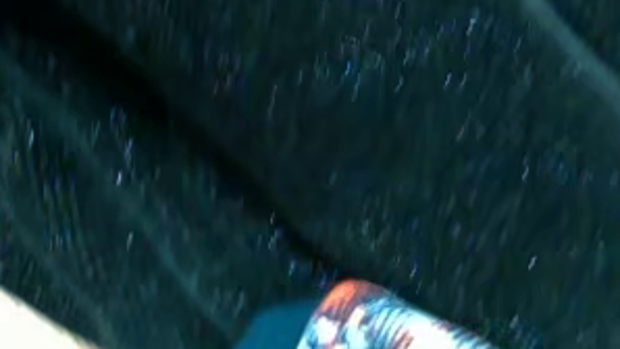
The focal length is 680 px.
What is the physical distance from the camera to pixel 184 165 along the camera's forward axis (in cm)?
16.4

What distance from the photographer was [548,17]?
17.0cm

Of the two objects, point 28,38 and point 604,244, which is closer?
point 28,38

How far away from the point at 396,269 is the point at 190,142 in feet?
0.192

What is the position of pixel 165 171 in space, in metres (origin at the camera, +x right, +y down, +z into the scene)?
(-0.036, -0.001, 0.165)

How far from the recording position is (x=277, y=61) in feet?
0.475

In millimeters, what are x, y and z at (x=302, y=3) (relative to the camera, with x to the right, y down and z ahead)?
(-2, -37, 147)

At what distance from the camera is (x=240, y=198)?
0.165 m

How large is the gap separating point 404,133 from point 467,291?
0.141 ft

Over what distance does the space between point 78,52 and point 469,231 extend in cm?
10.4

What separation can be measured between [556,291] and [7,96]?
5.72 inches

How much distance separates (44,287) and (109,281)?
0.030 m

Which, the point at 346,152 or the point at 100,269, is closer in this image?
the point at 346,152

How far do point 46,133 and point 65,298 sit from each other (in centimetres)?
5.6

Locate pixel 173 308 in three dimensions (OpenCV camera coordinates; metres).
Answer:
(-0.037, 0.036, 0.182)

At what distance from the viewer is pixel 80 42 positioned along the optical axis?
15.7 cm

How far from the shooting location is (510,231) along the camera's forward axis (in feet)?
0.561

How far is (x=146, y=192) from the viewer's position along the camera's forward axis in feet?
0.548

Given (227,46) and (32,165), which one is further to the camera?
(32,165)

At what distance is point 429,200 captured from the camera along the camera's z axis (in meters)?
0.165

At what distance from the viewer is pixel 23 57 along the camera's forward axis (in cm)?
15.8
